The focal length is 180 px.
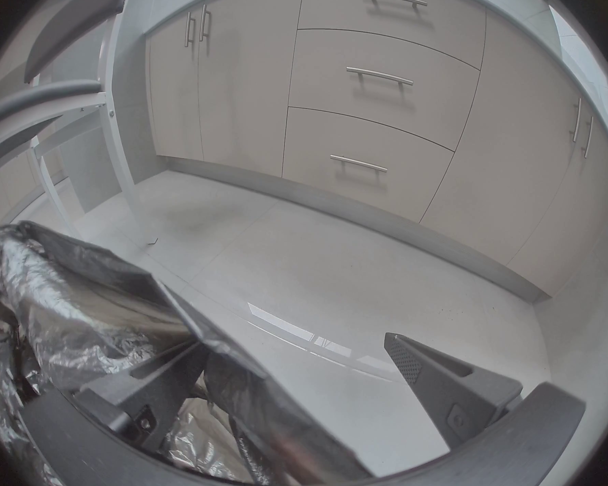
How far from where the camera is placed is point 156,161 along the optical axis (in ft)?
2.401

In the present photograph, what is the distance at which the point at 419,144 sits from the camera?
0.357 m

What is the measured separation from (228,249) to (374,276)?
1.294ft

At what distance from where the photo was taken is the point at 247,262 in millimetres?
421

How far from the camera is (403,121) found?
1.128ft

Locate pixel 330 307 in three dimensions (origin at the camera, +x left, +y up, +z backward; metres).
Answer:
(-0.058, -0.138, -0.362)

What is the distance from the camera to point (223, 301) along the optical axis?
33.3cm

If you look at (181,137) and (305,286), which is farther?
(181,137)

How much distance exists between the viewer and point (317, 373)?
0.258 metres

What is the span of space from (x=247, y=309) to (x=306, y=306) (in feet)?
0.400

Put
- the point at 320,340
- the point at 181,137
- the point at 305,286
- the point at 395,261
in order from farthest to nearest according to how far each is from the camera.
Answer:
the point at 181,137 > the point at 395,261 > the point at 305,286 > the point at 320,340

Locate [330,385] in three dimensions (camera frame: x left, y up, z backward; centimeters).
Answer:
(-4.7, -23.9, -24.3)

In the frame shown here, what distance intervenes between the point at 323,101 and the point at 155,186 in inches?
32.54

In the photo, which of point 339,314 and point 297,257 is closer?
point 339,314

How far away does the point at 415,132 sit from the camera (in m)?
0.345

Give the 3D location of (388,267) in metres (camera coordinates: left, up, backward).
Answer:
(-0.245, -0.069, -0.480)

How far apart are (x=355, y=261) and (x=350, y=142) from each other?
322mm

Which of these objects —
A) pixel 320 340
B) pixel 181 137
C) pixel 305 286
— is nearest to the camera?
pixel 320 340

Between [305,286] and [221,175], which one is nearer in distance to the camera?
[305,286]

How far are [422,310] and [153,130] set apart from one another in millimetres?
1319

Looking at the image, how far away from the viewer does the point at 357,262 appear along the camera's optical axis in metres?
0.478

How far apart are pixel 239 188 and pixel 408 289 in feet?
2.366

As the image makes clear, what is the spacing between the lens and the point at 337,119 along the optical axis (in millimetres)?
399
